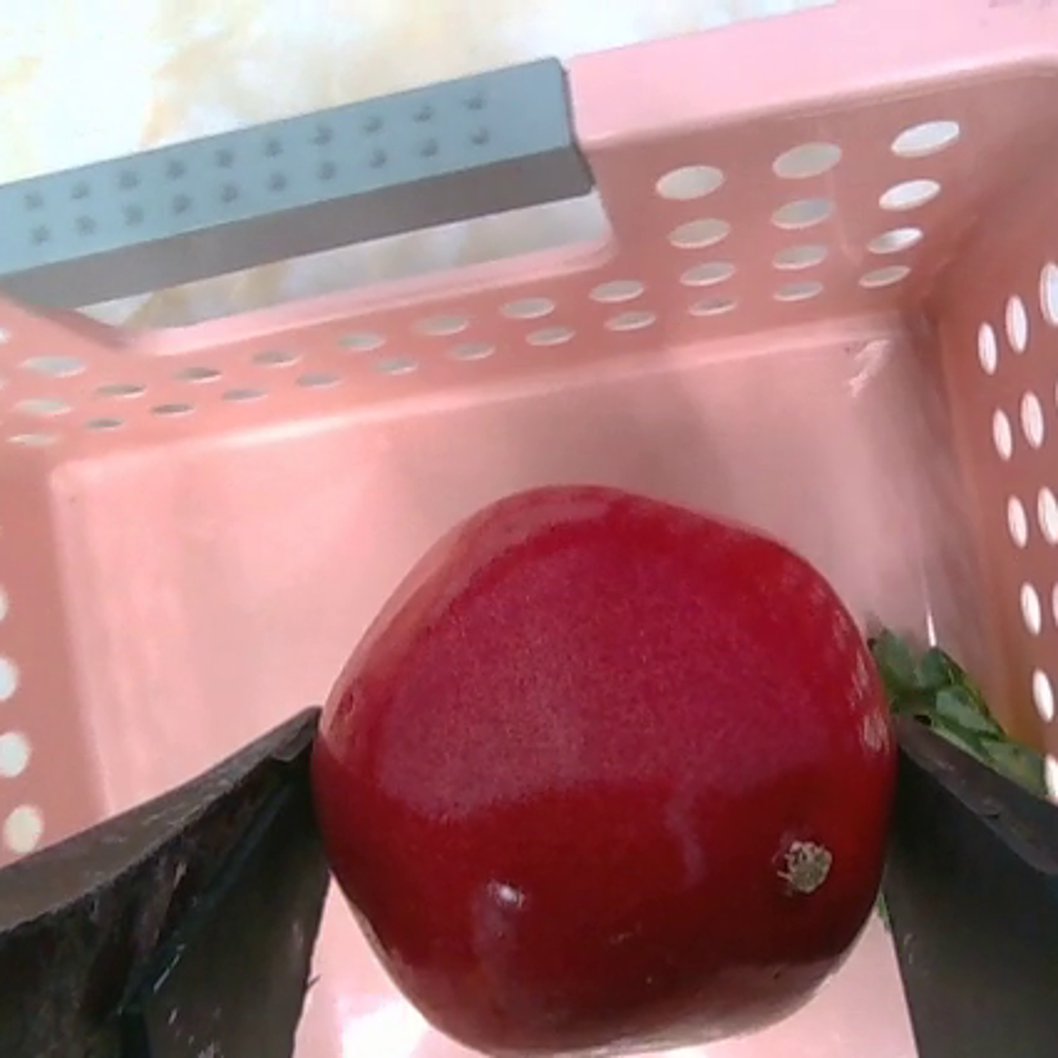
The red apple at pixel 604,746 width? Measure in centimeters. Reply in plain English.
A grasp on the red apple at pixel 604,746 requires a jaw opening of about 6.9 cm.
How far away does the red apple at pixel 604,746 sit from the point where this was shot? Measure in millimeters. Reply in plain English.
The range from the camera to the red apple at pixel 604,746 is 100 mm.
